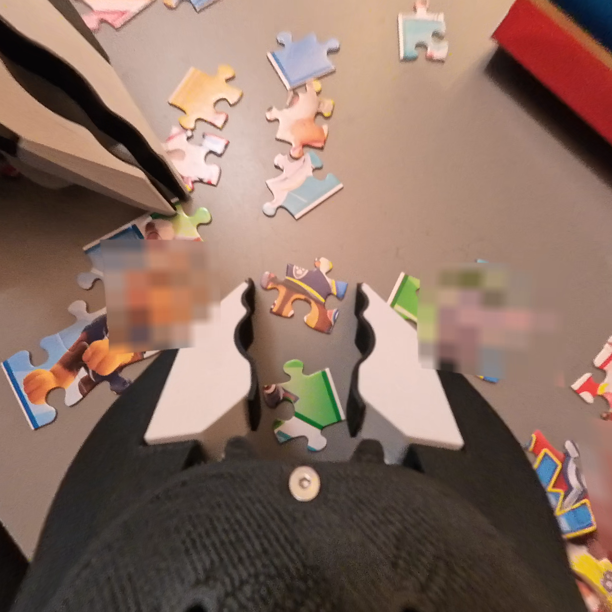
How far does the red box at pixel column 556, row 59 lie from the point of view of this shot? Around 0.156 m.
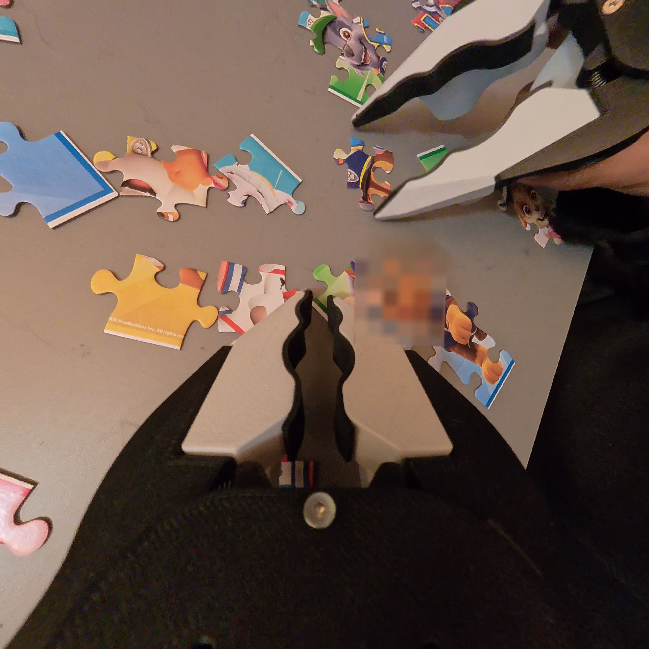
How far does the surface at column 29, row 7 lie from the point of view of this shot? Around 0.133 m.
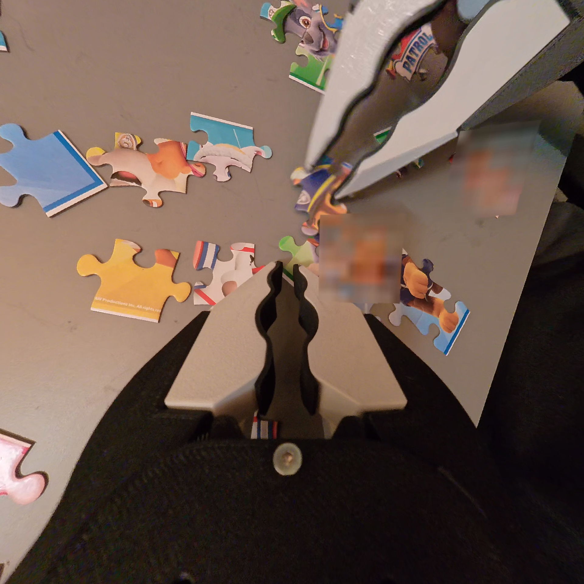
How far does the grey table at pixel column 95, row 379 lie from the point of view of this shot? Around 0.119 m.
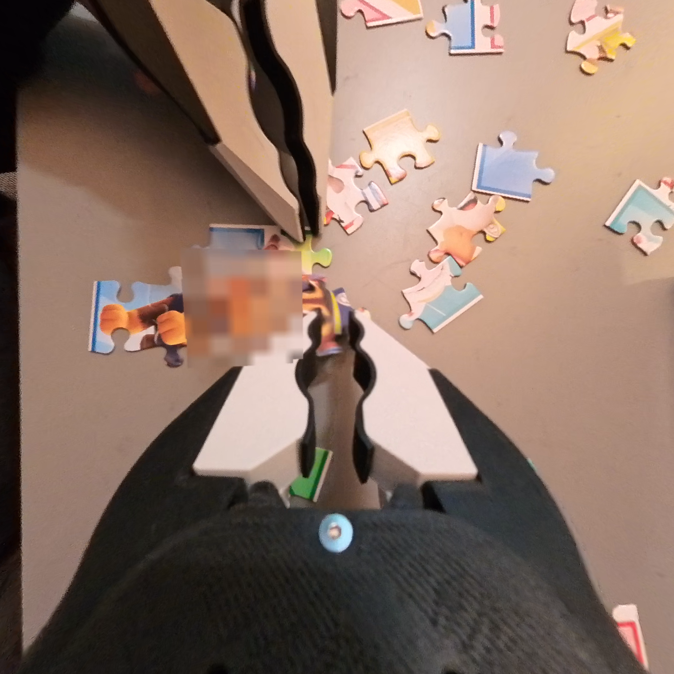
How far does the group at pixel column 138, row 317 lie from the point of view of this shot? Around 0.171 m.
